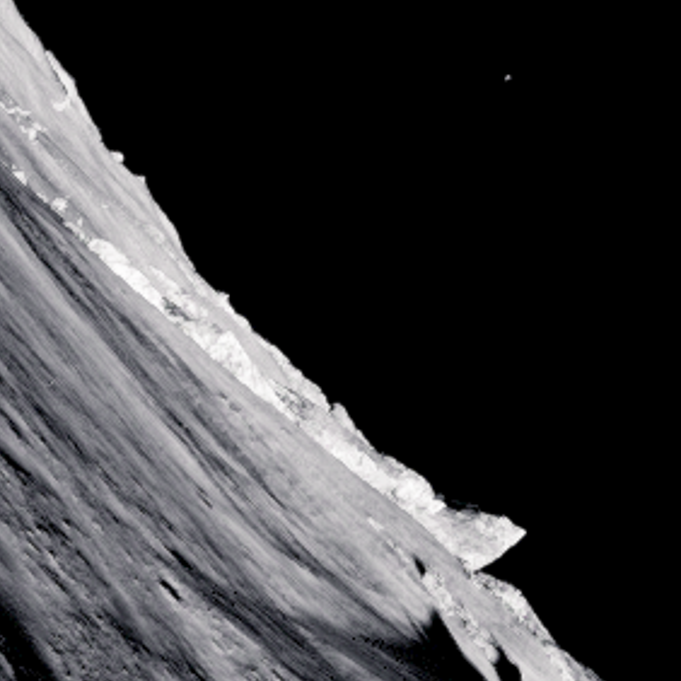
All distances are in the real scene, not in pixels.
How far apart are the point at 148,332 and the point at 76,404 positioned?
17.7 m

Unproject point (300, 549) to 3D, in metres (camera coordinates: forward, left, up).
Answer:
(24.46, 1.22, -6.73)

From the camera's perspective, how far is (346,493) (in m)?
38.8

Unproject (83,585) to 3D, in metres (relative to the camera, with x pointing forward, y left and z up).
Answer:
(7.56, 2.46, -2.39)

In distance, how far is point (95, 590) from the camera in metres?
7.76

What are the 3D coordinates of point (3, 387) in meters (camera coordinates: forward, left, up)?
(10.01, 4.18, -0.63)

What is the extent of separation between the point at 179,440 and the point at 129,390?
80.1 inches

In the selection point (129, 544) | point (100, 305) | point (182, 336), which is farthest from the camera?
point (182, 336)

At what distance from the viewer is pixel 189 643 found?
9.41 metres

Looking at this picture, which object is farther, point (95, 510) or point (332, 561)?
point (332, 561)

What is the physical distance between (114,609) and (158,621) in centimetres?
115

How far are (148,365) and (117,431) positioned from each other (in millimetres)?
11544

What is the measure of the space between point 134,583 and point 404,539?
110ft

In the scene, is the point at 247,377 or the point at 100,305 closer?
the point at 100,305

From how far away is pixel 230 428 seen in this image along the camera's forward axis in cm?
3034

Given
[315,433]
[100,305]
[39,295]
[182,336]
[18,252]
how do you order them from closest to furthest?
[39,295] < [18,252] < [100,305] < [182,336] < [315,433]

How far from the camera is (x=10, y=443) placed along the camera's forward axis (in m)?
8.67

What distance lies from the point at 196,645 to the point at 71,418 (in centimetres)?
437

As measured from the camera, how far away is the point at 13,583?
6.14 metres

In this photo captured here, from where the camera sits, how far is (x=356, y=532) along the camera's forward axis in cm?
3442

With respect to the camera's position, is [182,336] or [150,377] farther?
[182,336]

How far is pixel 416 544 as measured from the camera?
4247 centimetres

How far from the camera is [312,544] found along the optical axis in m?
27.0
